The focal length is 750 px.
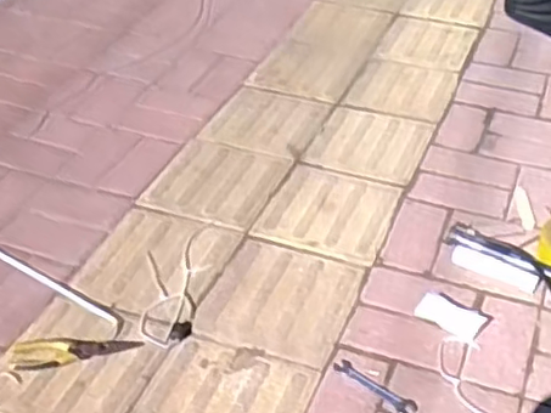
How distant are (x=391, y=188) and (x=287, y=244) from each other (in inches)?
9.94

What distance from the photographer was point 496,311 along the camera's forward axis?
1.23 m

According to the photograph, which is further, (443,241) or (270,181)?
(270,181)

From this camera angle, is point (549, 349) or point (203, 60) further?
point (203, 60)

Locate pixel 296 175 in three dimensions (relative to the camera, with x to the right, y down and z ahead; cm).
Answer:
(4.2, -6.2, 150.3)

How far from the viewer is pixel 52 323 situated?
1.25 metres

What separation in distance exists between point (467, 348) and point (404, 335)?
0.10 metres

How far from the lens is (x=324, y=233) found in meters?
1.38

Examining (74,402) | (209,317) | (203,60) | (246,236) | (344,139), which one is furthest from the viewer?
(203,60)

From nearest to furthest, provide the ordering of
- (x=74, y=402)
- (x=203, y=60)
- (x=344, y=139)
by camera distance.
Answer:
1. (x=74, y=402)
2. (x=344, y=139)
3. (x=203, y=60)

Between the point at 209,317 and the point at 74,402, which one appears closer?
the point at 74,402

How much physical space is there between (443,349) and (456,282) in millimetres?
147

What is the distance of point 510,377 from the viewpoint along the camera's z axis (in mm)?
1137

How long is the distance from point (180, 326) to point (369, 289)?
324 mm

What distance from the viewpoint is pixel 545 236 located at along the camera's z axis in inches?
52.28

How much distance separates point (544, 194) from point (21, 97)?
113.0 cm

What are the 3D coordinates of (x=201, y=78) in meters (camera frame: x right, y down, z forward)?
(-0.171, -0.298, 1.761)

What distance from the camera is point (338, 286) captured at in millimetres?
1287

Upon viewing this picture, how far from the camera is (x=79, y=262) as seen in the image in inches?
53.73

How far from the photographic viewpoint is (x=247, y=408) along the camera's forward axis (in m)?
1.11

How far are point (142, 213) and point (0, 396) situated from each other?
0.41 m

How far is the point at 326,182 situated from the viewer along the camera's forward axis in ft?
4.87

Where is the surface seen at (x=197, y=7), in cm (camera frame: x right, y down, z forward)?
(-20.0, -51.3, 196.1)
